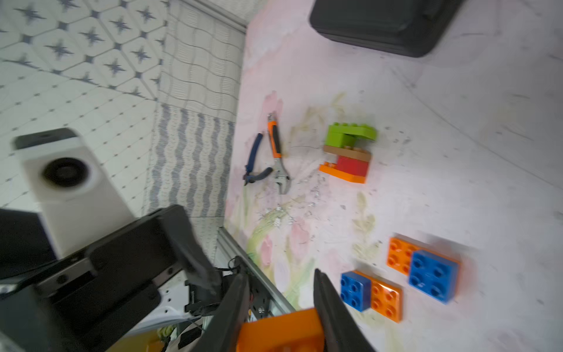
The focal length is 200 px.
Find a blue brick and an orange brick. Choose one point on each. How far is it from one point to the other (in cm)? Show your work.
Blue brick: at (432, 276), depth: about 17.9 cm
Orange brick: at (386, 292), depth: about 23.2 cm
Offset in the image plane: about 4.6 cm
Depth offset = 23.2 - 17.9 = 5.3 cm
Total distance = sqrt(offset in the image plane^2 + depth offset^2) = sqrt(4.6^2 + 5.3^2) = 7.0 cm
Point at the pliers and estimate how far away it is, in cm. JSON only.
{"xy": [282, 179], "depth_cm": 42.2}
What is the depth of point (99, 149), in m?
0.560
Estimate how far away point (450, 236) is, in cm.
19.5
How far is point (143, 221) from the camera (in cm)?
16.8
